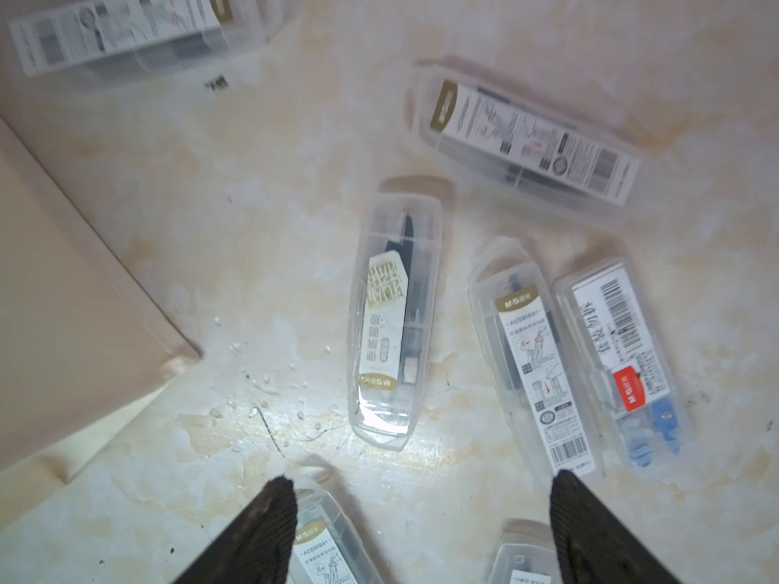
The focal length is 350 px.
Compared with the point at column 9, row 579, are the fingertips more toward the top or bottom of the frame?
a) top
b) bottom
a
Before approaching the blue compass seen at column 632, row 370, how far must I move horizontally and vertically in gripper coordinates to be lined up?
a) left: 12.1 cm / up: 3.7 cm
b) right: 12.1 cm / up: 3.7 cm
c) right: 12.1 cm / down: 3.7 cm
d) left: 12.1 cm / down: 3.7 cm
c
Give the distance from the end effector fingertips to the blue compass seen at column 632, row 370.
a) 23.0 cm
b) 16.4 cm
b
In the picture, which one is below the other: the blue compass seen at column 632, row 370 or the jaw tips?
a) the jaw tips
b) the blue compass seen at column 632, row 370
a
